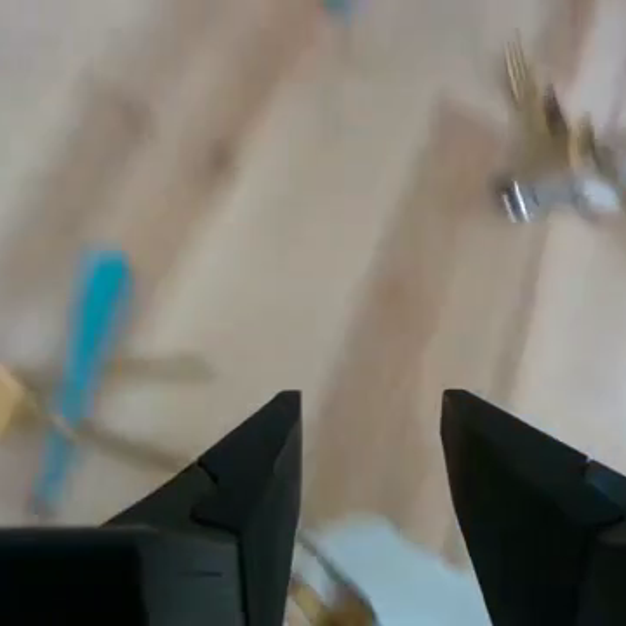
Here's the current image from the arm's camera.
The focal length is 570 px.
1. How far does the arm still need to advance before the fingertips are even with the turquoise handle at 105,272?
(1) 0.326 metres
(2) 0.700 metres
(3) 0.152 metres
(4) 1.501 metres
(3) 0.152 metres
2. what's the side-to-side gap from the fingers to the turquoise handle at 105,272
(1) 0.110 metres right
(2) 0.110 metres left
(2) 0.110 metres left
